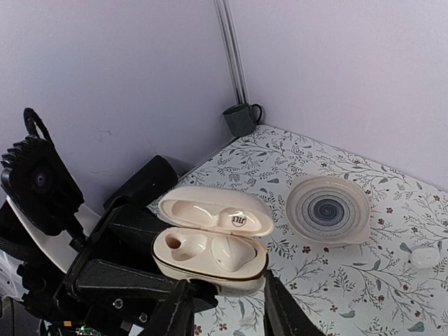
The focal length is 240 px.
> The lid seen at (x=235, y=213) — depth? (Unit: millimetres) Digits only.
105
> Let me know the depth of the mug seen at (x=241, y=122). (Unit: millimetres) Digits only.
760
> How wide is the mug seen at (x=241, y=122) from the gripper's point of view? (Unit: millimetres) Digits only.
125
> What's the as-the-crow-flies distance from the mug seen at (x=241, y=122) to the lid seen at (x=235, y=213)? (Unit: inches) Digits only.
26.7
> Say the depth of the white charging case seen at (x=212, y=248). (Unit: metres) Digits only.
0.096
